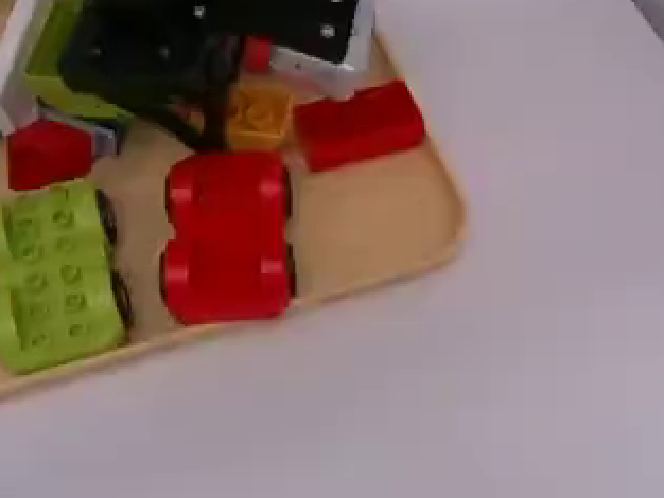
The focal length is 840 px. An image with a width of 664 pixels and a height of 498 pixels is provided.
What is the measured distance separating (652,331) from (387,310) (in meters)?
0.127

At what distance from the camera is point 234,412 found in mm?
379

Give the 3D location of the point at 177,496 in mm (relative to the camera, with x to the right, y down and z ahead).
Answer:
(-66, 105, 360)

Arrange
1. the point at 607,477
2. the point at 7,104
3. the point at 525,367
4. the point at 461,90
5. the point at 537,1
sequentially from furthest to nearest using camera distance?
the point at 537,1
the point at 461,90
the point at 7,104
the point at 525,367
the point at 607,477

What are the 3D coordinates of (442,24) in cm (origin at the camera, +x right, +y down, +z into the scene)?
(6.9, -14.0, 51.1)

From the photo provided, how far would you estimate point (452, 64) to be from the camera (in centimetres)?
49.3

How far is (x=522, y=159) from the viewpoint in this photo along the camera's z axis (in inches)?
17.83

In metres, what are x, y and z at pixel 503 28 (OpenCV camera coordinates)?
(0.107, -0.137, 0.509)

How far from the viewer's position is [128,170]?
0.449 m

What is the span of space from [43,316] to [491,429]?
208 mm

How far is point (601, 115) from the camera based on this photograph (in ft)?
1.538

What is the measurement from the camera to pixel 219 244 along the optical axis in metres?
0.394

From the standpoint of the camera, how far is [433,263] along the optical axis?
41.1 centimetres

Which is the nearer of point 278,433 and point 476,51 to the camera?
point 278,433

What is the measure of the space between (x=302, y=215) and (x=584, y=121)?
0.172 m

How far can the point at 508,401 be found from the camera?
37.9cm

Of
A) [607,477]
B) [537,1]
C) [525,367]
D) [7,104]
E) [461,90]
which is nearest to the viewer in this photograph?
[607,477]

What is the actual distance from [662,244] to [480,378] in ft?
0.407

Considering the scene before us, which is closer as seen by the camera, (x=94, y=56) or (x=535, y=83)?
(x=94, y=56)

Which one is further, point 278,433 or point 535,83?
point 535,83

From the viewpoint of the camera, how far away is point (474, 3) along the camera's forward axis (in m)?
0.521

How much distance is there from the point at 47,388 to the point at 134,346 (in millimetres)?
44

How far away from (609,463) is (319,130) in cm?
21.4
